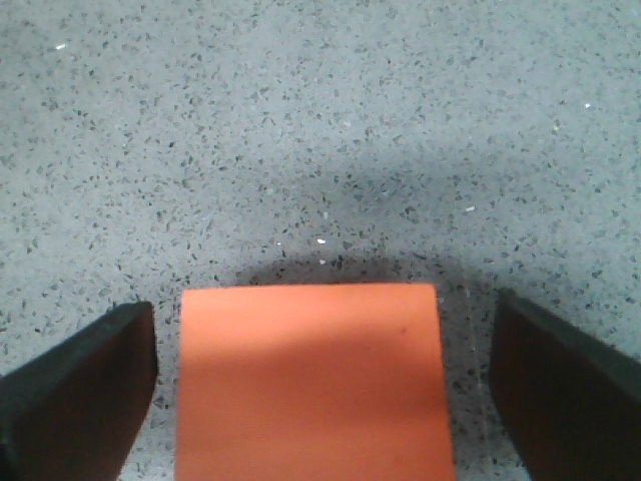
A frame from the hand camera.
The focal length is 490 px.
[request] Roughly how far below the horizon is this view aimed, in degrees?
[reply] 76
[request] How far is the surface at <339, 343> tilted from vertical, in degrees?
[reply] 89
